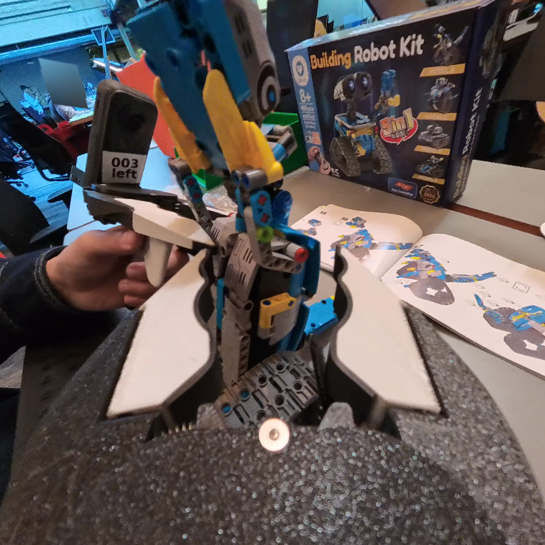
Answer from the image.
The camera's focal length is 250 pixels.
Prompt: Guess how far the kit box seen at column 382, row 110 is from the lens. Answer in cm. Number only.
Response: 36.8

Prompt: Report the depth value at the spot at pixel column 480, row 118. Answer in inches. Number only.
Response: 12.5

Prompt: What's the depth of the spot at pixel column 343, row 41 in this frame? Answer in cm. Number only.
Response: 35.7

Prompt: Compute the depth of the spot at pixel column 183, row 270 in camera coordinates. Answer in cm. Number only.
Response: 11.1

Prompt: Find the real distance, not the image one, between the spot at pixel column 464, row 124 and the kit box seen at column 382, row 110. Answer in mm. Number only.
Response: 113

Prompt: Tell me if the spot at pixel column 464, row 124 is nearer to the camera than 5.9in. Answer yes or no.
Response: no

